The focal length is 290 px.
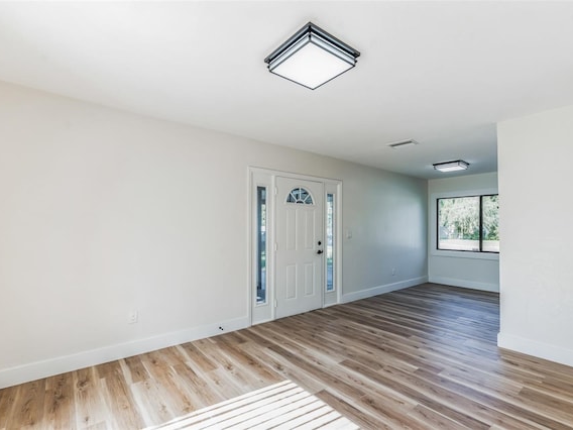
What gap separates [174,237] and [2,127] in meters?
1.72

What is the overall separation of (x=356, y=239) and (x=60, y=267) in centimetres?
435

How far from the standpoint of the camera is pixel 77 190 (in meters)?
2.88

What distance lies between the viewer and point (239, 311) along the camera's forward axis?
155 inches

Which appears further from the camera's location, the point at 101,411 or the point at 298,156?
the point at 298,156

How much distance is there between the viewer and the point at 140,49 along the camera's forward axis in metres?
2.04

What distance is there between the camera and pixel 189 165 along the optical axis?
11.7 ft

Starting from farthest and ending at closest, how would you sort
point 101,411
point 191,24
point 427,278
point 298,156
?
1. point 427,278
2. point 298,156
3. point 101,411
4. point 191,24

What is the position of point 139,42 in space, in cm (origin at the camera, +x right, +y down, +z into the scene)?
(-96, -113, 196)

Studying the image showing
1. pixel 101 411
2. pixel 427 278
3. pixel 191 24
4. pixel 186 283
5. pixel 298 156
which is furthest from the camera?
pixel 427 278

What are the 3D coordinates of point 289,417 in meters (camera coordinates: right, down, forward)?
(0.02, 1.44, 2.09)

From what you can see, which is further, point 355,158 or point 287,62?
point 355,158

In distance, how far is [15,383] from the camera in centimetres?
256

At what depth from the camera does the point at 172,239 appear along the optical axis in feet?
11.2

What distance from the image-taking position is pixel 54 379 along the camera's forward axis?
2.67 metres

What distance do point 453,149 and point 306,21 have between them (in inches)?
143

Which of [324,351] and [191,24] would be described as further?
[324,351]

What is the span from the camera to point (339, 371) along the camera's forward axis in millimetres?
2737

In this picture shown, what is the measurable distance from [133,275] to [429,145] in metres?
4.19

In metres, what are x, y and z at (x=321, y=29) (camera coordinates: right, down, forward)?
(0.21, -1.12, 1.78)

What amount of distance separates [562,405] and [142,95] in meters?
4.32

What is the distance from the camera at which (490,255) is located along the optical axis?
6.04 m

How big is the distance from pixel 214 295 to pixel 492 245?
5.82 meters
